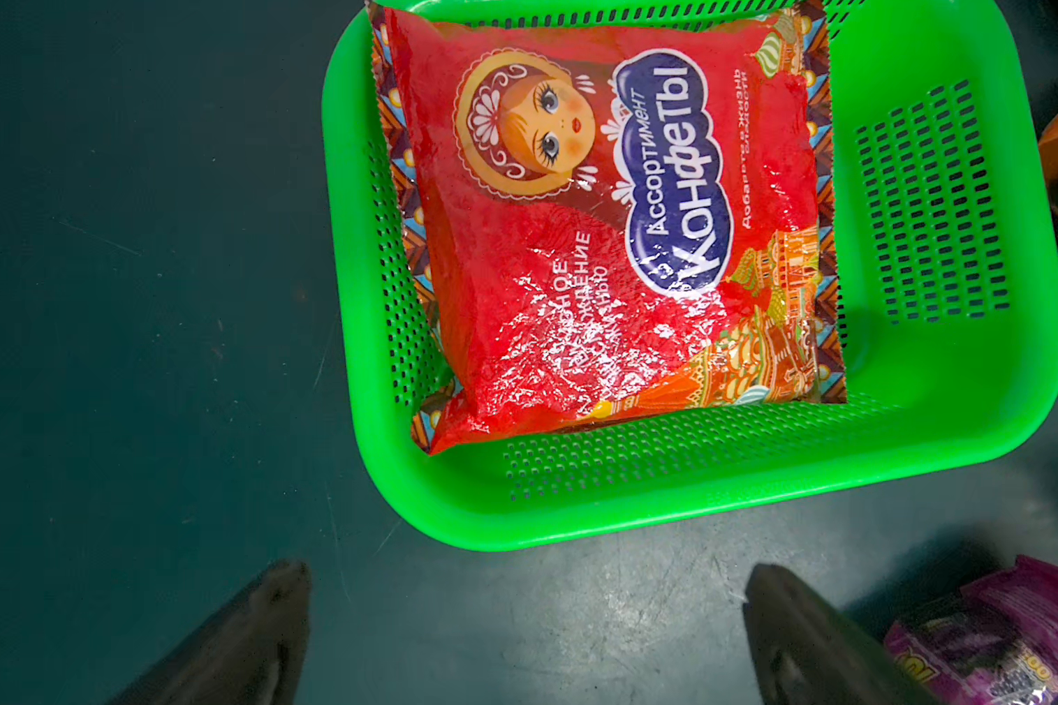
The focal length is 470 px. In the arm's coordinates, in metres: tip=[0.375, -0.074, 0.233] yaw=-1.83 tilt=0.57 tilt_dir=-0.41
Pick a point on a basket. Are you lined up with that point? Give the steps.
Basket: at (952, 324)
Going straight down, the gripper lands at: (503, 461)
Gap right in the image ≈ 0.275 m
Gap up in the image ≈ 0.069 m
Image right, in the arm's axes = (cos(yaw), sin(yaw)) = (cos(-1.83), sin(-1.83)) = (-0.256, -0.967)
Image up, in the arm's axes = (-sin(yaw), cos(yaw)) = (0.967, -0.256)
Move = gap right × image right + gap up × image up = 0.275 × (-0.256, -0.967) + 0.069 × (0.967, -0.256) = (-0.004, -0.284) m
New position = tip + move = (0.375, -0.074) + (-0.004, -0.284) = (0.371, -0.358) m
Distance to move = √((-0.004)² + (-0.284)²) = 0.284 m
Lined up (within 0.02 m)? 0.284 ≥ 0.02, so no
